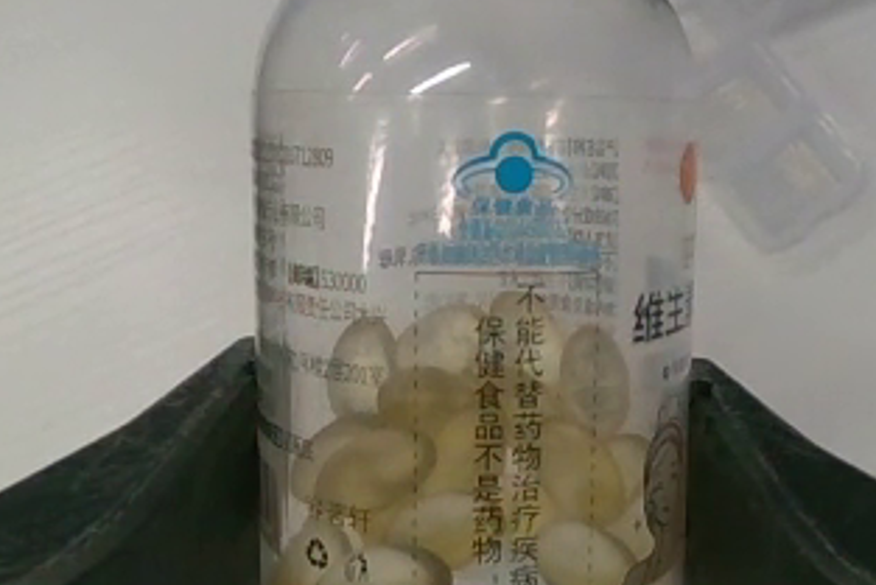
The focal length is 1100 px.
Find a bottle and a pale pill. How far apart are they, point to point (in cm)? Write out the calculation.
Bottle: at (474, 113), depth ≈ 10.4 cm
Pale pill: at (387, 583), depth ≈ 10.8 cm
Difference in the image plane ≈ 4.7 cm
Depth difference = 10.8 − 10.4 = 0.4 cm
Distance = √(difference in the image plane² + depth difference²) = √(4.7² + 0.4²) = 4.7 cm
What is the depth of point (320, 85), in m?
0.108
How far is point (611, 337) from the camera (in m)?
0.109
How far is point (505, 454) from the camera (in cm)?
10.6
